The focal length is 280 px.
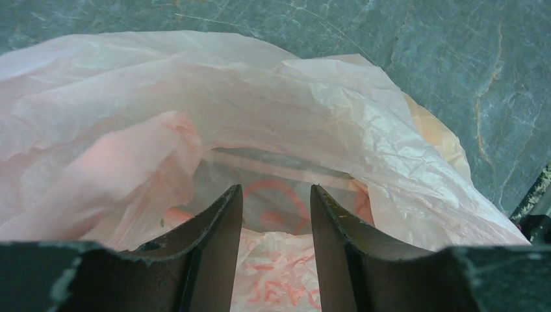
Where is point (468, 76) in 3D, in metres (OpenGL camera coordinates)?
(0.219, 0.094, -0.324)

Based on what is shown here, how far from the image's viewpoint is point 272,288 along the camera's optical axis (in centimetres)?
20.8

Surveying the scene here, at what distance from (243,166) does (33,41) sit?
21.3 centimetres

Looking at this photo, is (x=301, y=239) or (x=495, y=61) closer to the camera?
(x=301, y=239)

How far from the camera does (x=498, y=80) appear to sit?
0.332 metres

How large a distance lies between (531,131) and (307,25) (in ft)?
0.959

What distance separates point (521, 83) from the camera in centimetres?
33.7

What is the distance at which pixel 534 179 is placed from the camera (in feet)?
1.055

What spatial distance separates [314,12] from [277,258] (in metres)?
0.250

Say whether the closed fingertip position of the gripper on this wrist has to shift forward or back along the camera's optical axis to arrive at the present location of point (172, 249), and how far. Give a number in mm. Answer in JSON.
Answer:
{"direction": "back", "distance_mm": 79}

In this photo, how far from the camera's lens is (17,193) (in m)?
0.194

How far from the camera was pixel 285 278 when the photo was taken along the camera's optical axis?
8.32 inches

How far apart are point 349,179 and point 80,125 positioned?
0.760 ft

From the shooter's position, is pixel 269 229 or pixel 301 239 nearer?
pixel 301 239

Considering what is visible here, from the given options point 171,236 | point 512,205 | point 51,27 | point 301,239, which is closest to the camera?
point 171,236

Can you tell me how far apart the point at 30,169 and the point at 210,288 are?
0.652 ft

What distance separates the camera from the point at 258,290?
0.671ft

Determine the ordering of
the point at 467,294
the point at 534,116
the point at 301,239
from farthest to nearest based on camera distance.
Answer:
the point at 534,116, the point at 301,239, the point at 467,294

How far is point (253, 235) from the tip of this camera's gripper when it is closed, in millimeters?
71

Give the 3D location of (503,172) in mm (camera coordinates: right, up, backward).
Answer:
(252, -17, -315)

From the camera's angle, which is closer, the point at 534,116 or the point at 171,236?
the point at 171,236

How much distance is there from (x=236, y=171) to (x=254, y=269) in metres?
0.091

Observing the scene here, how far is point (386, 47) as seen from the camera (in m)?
0.309

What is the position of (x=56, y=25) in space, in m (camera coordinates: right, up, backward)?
(-0.200, 0.118, -0.249)

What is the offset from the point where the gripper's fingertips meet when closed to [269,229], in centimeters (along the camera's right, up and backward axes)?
(-0.8, -4.7, -10.8)

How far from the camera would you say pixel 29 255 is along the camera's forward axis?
3.3cm

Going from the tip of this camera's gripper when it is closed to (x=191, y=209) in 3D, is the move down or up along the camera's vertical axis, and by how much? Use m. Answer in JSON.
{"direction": "down", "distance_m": 0.028}
